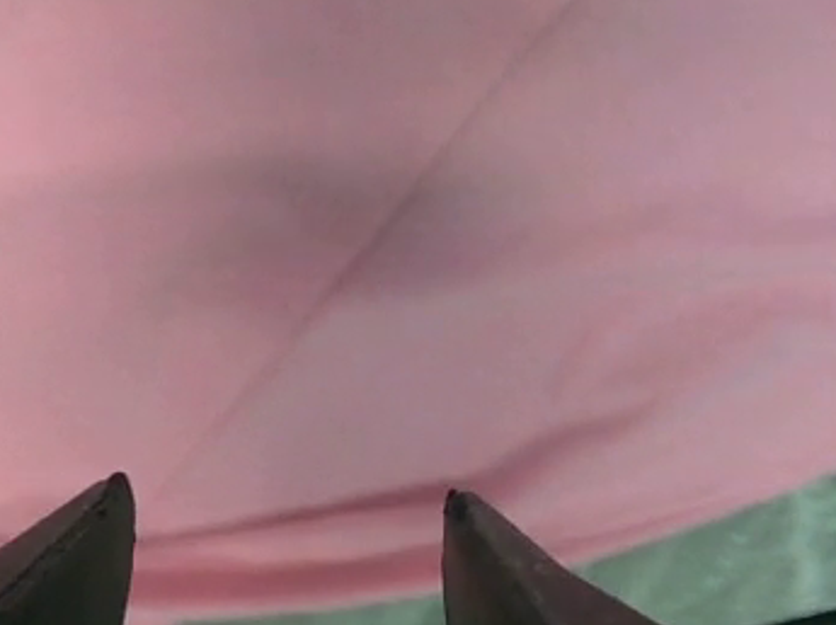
The TCP must translate sideways to align with the pink cloth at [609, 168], by 7.3 cm right.
Moving straight along its axis, the tool tip reaches the level of the pink cloth after 10.6 cm.
